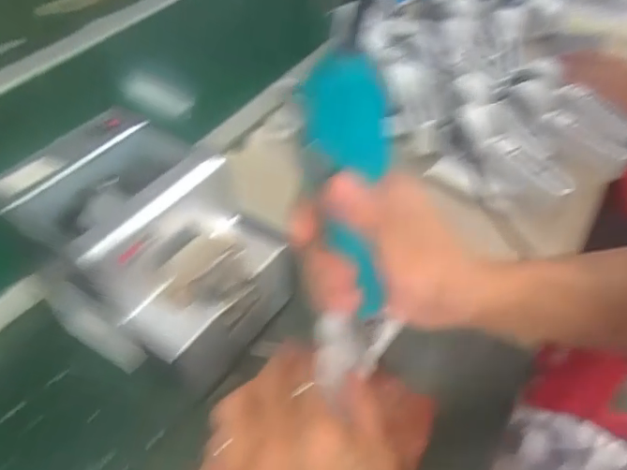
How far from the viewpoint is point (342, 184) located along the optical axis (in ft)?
0.900

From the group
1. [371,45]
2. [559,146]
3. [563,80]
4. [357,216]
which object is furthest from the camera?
[371,45]

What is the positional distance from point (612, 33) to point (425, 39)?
13.32 inches

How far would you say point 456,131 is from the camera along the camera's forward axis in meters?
0.593

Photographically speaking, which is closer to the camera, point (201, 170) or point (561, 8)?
point (201, 170)

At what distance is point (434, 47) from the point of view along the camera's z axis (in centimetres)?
75.3

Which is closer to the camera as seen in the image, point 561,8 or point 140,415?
point 140,415

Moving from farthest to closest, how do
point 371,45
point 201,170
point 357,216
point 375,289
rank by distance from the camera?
point 371,45
point 201,170
point 375,289
point 357,216

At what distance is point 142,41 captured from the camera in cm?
124.2

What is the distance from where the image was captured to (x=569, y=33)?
82.1cm

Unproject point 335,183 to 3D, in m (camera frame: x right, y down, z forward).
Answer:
(0.013, -0.027, 0.273)

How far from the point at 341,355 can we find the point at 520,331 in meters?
0.128

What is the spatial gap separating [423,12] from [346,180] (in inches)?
25.06

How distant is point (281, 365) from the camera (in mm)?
358

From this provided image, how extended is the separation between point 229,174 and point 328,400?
1.263 feet

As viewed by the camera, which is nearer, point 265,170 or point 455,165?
point 455,165

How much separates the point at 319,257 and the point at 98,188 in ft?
0.682

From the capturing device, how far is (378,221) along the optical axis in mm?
283

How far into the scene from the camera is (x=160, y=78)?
136.8 cm

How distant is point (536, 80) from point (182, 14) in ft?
2.711

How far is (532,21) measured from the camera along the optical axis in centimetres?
79.9

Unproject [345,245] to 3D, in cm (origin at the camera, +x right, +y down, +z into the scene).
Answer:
(1.9, 0.6, 29.6)

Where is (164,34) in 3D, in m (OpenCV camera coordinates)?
(-0.335, -0.459, 1.226)
